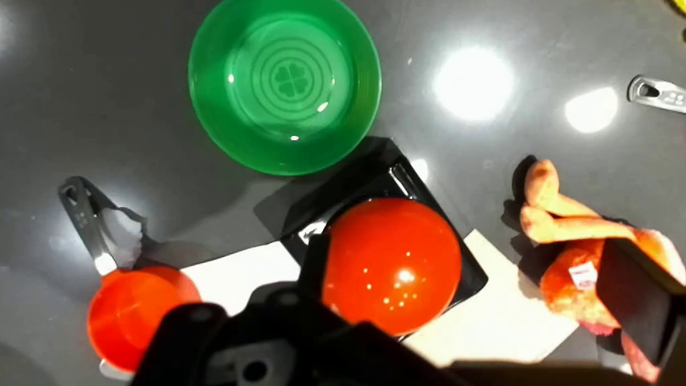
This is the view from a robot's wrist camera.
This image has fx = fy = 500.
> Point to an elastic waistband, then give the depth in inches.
not found
> In the actual world, the point at 71,207 is how far from the point at 438,42? Answer in inches.
11.4 in
> How far into the scene is the green bowl, counting from the camera? Answer in inches.
14.1 in
> How far does the camera sit from the point at 367,309? Answer in inches.
11.4 in
